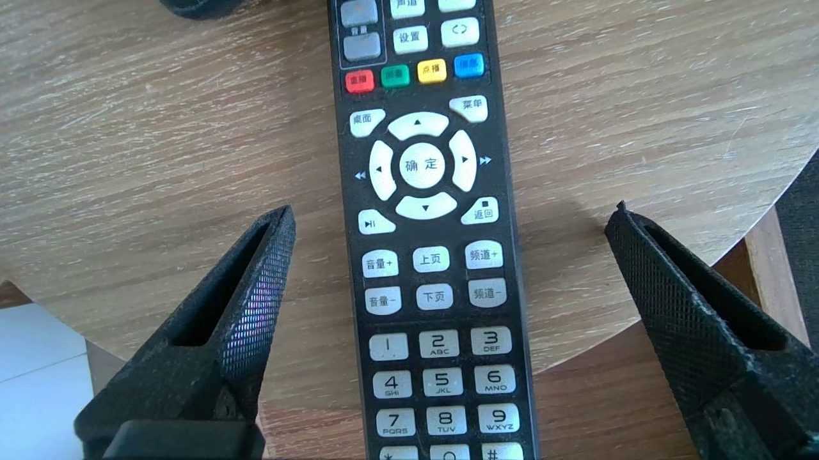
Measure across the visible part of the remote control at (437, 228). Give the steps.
Real size ≈ 4.9 cm
Edge pixels: (347, 237), (515, 221)
Apparent size = √((515 − 347)² + (237 − 221)²) = 169 px
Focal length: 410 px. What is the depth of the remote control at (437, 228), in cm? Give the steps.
Depth = focal length × real size / apparent size = 410 × 4.9 / 169 = 11.9 cm
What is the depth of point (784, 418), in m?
0.060
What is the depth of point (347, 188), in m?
0.122
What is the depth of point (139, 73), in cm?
15.5
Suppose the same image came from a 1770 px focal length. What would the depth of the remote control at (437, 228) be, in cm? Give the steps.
Depth = focal length × real size / apparent size = 1770 × 4.9 / 169 = 51.3 cm
